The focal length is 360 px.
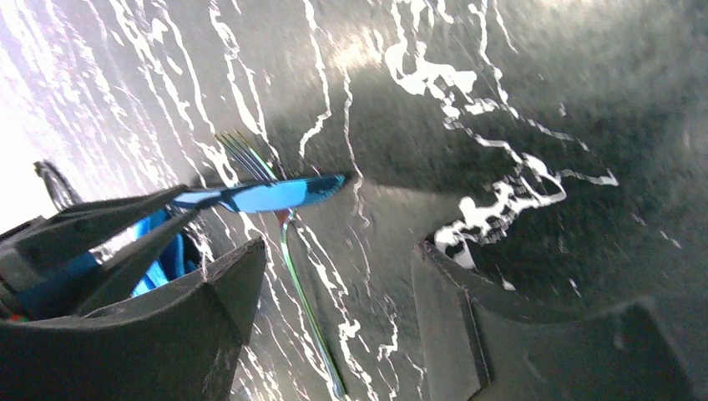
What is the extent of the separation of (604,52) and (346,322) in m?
0.18

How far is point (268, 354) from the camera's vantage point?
0.34m

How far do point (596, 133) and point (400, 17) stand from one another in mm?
66

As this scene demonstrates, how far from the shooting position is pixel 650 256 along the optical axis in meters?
0.10

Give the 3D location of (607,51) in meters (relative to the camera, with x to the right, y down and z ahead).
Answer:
(0.060, -0.036, 0.084)

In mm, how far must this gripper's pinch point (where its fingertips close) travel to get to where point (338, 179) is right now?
32

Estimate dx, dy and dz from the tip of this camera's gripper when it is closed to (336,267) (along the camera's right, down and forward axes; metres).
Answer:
(-0.002, 0.017, 0.050)

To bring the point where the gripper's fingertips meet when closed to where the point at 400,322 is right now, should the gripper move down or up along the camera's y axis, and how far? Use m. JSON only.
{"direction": "down", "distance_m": 0.043}

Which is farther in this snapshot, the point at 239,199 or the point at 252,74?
the point at 239,199

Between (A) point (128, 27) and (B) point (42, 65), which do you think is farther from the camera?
(B) point (42, 65)

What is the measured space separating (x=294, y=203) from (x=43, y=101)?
1.519 feet

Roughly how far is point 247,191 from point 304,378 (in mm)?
186

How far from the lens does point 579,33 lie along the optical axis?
0.283 feet

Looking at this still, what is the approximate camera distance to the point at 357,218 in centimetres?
16.9

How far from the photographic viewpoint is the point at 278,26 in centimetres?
14.6

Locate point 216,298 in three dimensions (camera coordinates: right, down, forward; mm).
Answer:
(-37, 25, 97)

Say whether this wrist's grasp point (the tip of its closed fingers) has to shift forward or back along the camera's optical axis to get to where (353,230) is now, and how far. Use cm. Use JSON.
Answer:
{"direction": "forward", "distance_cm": 2.6}

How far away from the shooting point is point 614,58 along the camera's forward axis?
0.08 metres

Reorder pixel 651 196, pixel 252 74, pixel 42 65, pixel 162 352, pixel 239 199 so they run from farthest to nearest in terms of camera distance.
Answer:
pixel 42 65
pixel 239 199
pixel 252 74
pixel 651 196
pixel 162 352

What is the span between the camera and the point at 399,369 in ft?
0.67

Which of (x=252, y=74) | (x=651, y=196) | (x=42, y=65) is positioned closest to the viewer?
(x=651, y=196)

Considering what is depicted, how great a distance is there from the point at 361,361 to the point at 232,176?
14.3 centimetres

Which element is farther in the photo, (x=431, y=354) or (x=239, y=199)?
(x=239, y=199)

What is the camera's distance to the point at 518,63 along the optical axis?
9.8 cm

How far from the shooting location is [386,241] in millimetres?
164

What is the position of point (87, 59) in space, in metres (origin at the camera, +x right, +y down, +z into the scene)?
(-0.220, -0.119, 0.294)

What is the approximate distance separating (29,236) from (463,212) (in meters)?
0.20
